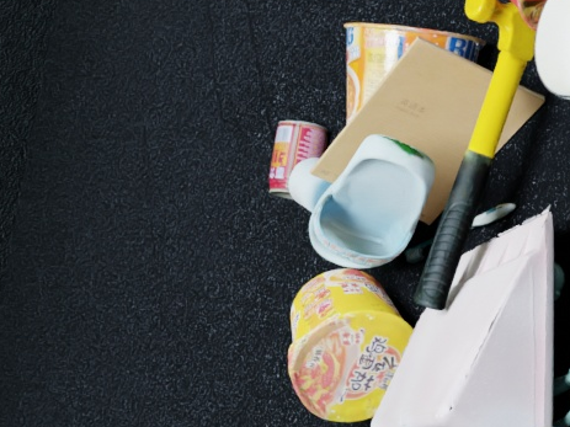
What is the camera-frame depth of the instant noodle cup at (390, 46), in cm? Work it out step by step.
Edge pixels: (345, 45), (483, 45)
True span across the view ≈ 14.8 cm
Apparent span = 483 - 345 = 138 px
Focal length ≈ 1130 px
Distance = focal length × true span / apparent span = 1130 × 14.8 / 138 = 121.2 cm
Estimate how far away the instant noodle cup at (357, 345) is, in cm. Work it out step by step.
Edge pixels: (349, 268), (349, 422)
True span across the view ≈ 16.3 cm
Apparent span = 422 - 268 = 154 px
Distance = focal length × true span / apparent span = 1130 × 16.3 / 154 = 119.6 cm
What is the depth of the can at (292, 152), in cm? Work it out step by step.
Edge pixels: (289, 120), (289, 197)
True span across the view ≈ 10.0 cm
Apparent span = 197 - 120 = 77 px
Distance = focal length × true span / apparent span = 1130 × 10.0 / 77 = 146.8 cm
